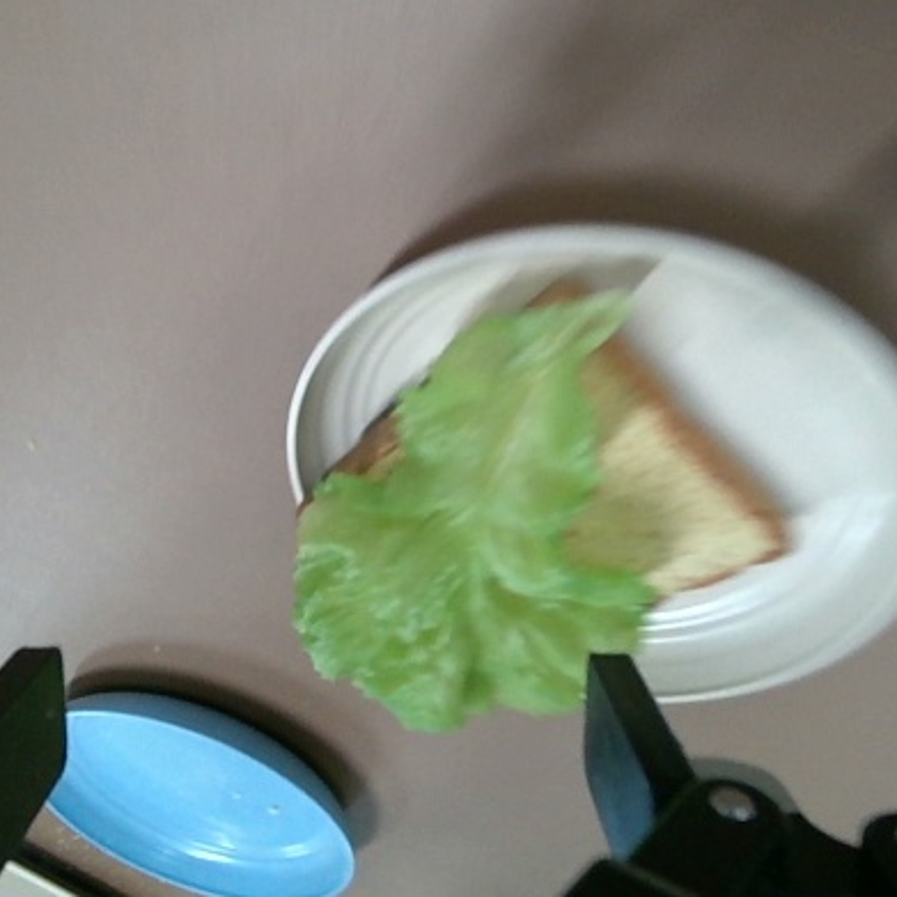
(1) Looking from the camera, where would a wedge on the bread located at (687, 482) stop it from drifting sideways into the lettuce located at (480, 540), left or right?
Solution: Left.
(2) Compared with the bread located at (687, 482), which side edge of the frame is the lettuce located at (480, 540) farther from, left or right?
Solution: Right.
